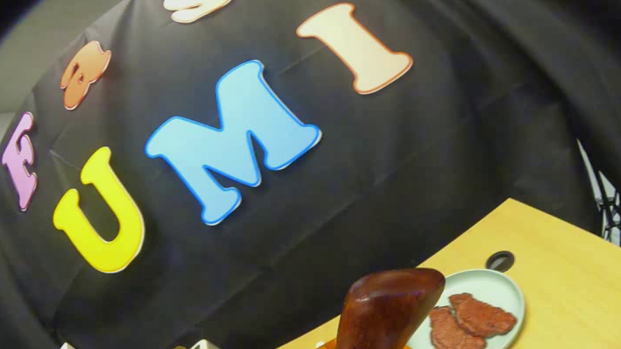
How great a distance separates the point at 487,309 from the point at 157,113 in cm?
81.7

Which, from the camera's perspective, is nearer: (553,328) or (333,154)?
(553,328)

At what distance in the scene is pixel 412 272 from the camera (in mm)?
74

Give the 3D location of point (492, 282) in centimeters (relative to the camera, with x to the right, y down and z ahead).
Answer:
(27.1, 17.7, 33.1)

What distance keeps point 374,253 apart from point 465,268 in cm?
24.2

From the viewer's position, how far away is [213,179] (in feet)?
2.102

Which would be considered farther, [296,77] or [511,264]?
[296,77]

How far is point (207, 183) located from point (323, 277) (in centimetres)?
37.8

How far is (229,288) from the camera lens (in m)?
0.658

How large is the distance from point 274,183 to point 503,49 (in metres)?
0.673

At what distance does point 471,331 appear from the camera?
0.272m

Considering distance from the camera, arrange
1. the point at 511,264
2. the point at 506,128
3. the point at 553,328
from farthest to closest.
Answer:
the point at 506,128
the point at 511,264
the point at 553,328

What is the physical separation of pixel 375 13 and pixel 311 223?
609 millimetres

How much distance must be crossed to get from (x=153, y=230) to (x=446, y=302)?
0.694 meters

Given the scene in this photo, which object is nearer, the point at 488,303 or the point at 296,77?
the point at 488,303

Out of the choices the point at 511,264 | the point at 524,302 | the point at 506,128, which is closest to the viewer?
the point at 524,302

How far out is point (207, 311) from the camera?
663 millimetres

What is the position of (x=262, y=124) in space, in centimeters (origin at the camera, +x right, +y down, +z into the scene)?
(-11.0, -13.1, 63.1)

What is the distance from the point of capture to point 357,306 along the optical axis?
2.75 inches

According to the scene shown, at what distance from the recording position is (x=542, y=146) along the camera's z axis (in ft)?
1.708

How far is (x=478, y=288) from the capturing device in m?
0.347

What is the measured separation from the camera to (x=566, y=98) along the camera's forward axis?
1.423ft

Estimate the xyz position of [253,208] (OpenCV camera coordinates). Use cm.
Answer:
(-13.2, 8.5, 64.3)
